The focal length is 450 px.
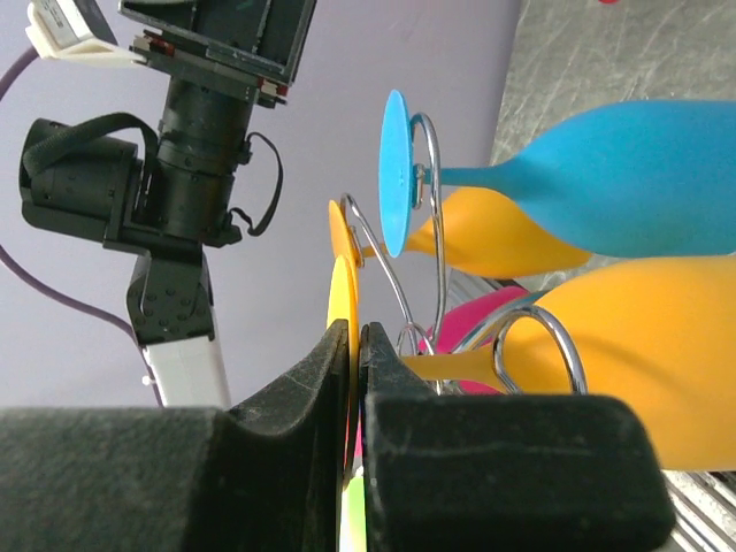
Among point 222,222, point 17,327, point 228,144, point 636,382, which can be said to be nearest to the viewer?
point 636,382

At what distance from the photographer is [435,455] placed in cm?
3.1

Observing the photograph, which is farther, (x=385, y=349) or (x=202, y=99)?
(x=202, y=99)

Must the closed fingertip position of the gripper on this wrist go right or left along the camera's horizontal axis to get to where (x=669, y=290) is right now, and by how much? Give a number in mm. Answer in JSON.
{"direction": "right", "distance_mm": 101}

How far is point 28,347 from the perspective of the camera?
64.0 cm

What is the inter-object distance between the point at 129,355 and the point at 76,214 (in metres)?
0.478

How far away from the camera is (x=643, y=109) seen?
202 millimetres

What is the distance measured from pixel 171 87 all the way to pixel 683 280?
0.987 feet

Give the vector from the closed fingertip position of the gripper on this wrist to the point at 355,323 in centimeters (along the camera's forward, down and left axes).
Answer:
(-1.6, -0.2, 0.3)

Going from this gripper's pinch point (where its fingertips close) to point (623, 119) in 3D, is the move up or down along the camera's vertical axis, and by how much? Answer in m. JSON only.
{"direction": "up", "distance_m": 0.086}

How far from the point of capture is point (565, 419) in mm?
33

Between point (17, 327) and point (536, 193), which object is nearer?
point (536, 193)

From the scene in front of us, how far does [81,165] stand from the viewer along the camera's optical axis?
0.936 ft

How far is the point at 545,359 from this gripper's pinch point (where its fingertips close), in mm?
62

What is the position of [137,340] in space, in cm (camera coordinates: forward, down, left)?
(33.8, 5.1, 18.0)

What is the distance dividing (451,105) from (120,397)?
27.55 inches

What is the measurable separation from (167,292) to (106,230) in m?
0.059

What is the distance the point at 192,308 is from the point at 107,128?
0.137 m

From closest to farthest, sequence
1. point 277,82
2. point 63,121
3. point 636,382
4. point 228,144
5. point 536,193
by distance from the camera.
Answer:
point 636,382 < point 536,193 < point 277,82 < point 228,144 < point 63,121

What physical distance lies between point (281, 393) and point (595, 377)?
0.362ft

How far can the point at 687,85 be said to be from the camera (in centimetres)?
41.0

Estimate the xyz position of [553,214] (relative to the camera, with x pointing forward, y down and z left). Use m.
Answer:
(0.210, -0.027, -0.082)

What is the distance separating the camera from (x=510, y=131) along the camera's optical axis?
2.148 feet

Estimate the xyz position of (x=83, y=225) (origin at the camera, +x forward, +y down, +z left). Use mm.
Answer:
(300, -31, 196)

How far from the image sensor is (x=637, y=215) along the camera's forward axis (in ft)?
0.646

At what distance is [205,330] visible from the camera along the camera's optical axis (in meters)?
0.356

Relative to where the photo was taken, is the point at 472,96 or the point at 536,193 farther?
the point at 472,96
